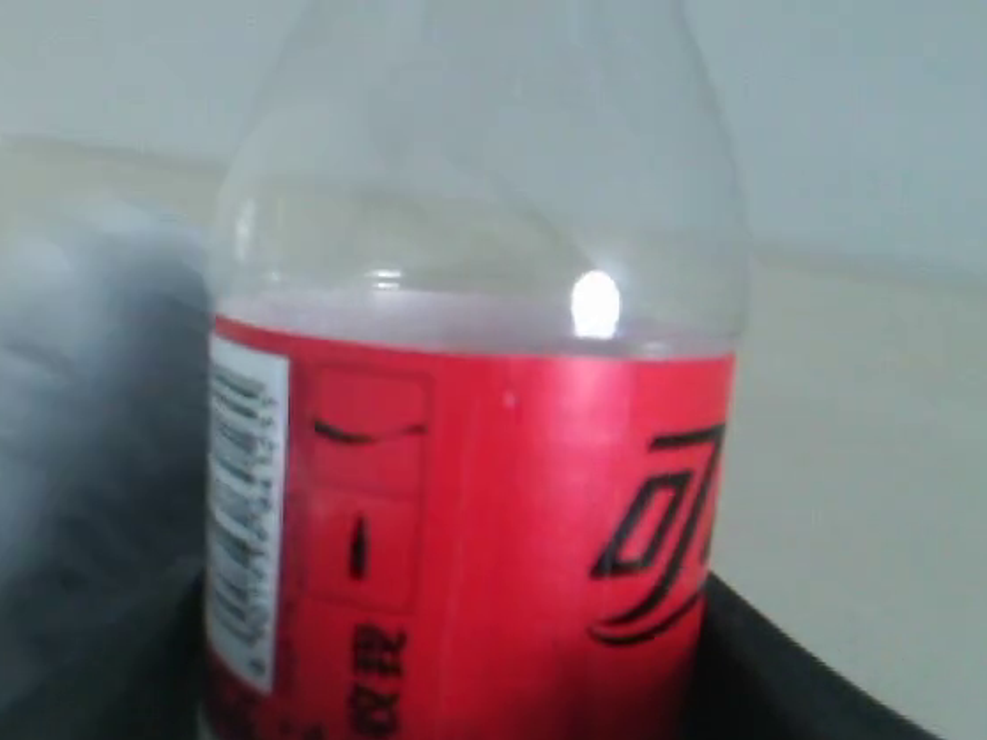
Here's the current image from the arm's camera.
<question>The gripper should point straight at the red label at pixel (460,583). How far must it move in each in-plane direction?
1: right: 0.2 cm, down: 2.6 cm
2: right: 0.2 cm, up: 2.6 cm</question>
<answer>2</answer>
